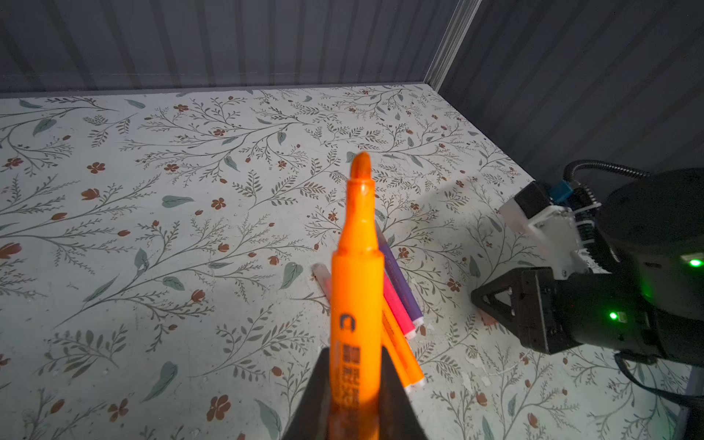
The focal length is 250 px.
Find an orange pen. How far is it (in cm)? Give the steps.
Location: (358, 259)
Opposite edges: (332, 295), (383, 296)
Size in pixels = √((383 - 332)² + (296 - 295)²) = 51 px
Physical size ≈ 1.4 cm
Distance from the camera = focal length × physical size / size in pixels = 250 × 1.4 / 51 = 6.9 cm
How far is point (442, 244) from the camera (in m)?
0.360
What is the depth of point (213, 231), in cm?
28.1
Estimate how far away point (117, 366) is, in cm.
19.6
